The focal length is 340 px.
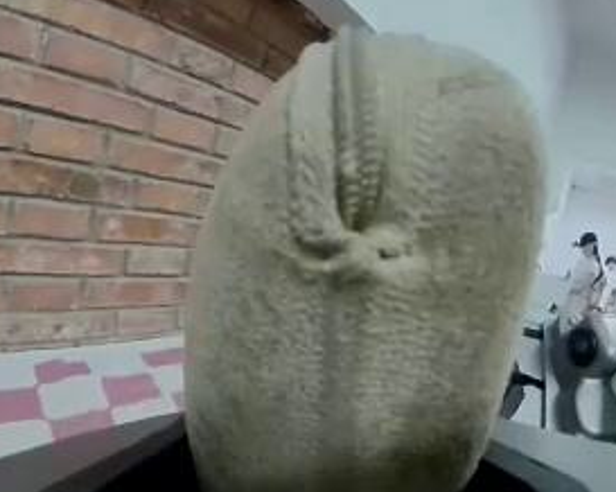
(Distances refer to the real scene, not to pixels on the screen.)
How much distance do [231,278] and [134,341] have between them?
2.004 feet

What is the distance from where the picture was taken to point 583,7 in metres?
1.73

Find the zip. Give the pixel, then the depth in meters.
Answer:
(355,150), 0.061 meters

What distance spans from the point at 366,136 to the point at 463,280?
3.3 cm

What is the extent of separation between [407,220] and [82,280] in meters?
0.57

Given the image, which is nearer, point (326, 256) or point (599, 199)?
point (326, 256)

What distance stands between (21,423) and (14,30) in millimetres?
489

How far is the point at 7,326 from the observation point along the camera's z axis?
0.41m

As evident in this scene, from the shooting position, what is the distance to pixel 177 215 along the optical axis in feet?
1.87

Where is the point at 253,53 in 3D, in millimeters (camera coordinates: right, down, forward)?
(-97, -349, 563)

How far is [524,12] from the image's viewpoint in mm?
1109

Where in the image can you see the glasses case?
[359, 339]

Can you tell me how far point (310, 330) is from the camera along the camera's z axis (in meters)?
0.07

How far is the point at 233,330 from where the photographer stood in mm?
70

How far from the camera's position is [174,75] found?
18.92 inches

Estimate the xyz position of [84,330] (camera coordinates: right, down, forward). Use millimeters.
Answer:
(-376, 143, 505)

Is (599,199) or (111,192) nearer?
(111,192)

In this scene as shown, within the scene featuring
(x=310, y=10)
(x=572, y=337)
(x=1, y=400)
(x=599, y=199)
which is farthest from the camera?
(x=599, y=199)

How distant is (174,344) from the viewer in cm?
61.3
